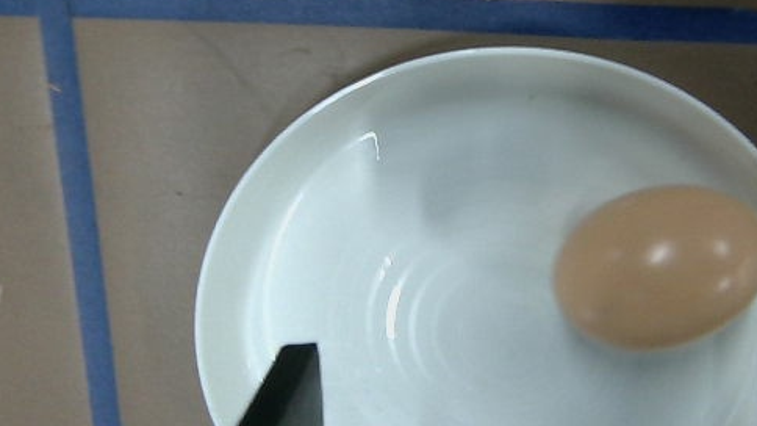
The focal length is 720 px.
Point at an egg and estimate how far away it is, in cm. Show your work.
Pixel: (660, 267)
Endpoints: (649, 188), (676, 345)
Size in the image = sqrt((676 - 649)^2 + (345 - 188)^2) = 159 px
Actual size: about 5.0 cm
Distance from the camera = focal length * actual size / size in the image = 720 * 5.0 / 159 = 22.6 cm
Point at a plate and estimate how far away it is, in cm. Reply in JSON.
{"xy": [276, 205], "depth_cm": 21.4}
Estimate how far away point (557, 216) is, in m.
0.215
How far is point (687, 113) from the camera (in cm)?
19.8
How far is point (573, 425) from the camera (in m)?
0.233
